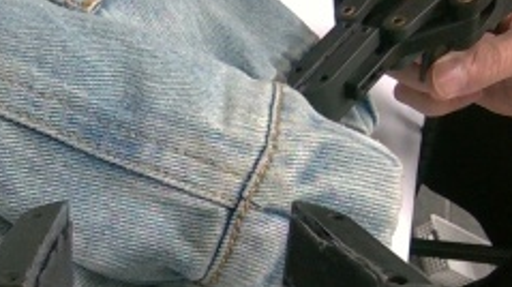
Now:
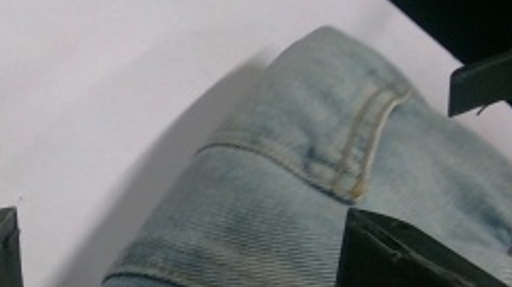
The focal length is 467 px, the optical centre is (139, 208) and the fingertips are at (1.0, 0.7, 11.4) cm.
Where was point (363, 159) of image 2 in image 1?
out of view
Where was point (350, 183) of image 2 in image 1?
out of view
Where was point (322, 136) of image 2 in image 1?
out of view
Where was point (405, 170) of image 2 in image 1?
[163, 8]
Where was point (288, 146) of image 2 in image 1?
out of view
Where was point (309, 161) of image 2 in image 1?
out of view
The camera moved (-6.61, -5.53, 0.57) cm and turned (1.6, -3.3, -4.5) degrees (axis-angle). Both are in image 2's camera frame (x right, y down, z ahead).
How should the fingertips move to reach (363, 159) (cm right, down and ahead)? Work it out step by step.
Same point in image 1: out of view, so can't triangulate
Depth by eye ≈ 14.8 cm
Right of the camera = (x − centre x) × depth / focal length = (363 − 139) × 14.8 / 467 = 7.1 cm
Down from the camera = (y − centre y) × depth / focal length = (159 − 208) × 14.8 / 467 = -1.6 cm
From the fingertips = (right, down, depth) − fingertips = (7.1, -1.6, 14.8) − (1.0, 0.7, 11.4) = (6.1, -2.3, 3.4) cm
Is that point where the fingertips would close? no
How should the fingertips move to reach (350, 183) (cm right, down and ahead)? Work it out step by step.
Same point in image 1: out of view, so can't triangulate
Depth by eye ≈ 14.1 cm
Right of the camera = (x − centre x) × depth / focal length = (350 − 139) × 14.1 / 467 = 6.4 cm
Down from the camera = (y − centre y) × depth / focal length = (183 − 208) × 14.1 / 467 = -0.8 cm
From the fingertips = (right, down, depth) − fingertips = (6.4, -0.8, 14.1) − (1.0, 0.7, 11.4) = (5.4, -1.5, 2.7) cm
Is that point where the fingertips would close? no
